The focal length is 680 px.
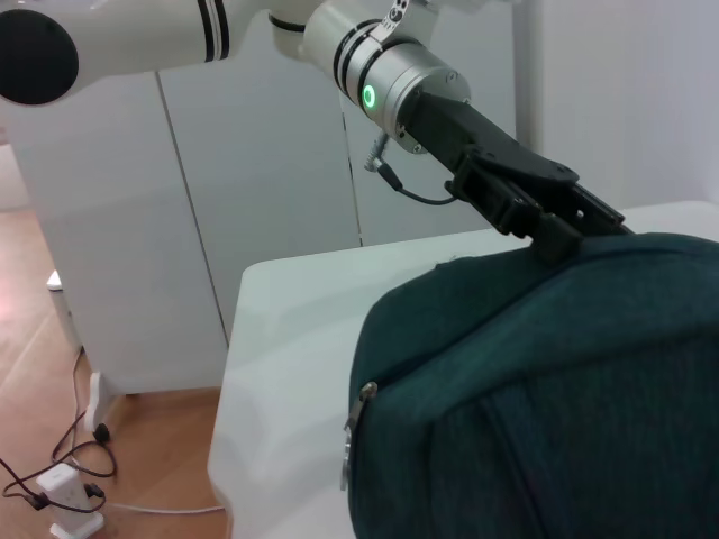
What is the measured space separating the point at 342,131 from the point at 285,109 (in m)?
0.118

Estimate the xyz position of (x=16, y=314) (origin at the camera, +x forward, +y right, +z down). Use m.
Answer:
(2.278, -1.163, 0.142)

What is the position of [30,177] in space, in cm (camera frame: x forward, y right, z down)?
(146.6, -71.7, -20.1)

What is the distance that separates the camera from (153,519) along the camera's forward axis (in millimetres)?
1415

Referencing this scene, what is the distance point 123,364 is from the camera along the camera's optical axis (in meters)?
1.689

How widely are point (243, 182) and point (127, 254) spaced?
1.107 ft

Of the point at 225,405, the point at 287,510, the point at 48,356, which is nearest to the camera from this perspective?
the point at 287,510

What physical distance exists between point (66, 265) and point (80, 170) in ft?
0.802

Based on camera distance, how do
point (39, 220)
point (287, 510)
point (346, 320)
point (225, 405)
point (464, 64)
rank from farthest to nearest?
point (39, 220) → point (464, 64) → point (346, 320) → point (225, 405) → point (287, 510)

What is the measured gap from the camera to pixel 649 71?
2.917 feet

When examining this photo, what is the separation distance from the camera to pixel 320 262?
0.818 meters

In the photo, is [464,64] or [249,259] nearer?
[464,64]

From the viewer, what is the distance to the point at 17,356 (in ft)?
6.686

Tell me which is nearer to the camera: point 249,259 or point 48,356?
point 249,259

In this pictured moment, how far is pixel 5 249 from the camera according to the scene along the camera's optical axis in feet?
9.193

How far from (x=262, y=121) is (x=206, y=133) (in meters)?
0.118

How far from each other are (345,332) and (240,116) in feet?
2.650

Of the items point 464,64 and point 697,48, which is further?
point 464,64

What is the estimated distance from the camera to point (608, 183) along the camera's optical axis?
106.1cm

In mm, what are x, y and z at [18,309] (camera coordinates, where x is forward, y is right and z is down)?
(2310, -1172, 125)

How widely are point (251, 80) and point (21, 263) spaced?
1.782 m

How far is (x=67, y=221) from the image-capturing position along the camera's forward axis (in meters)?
1.507

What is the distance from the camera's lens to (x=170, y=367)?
5.554ft
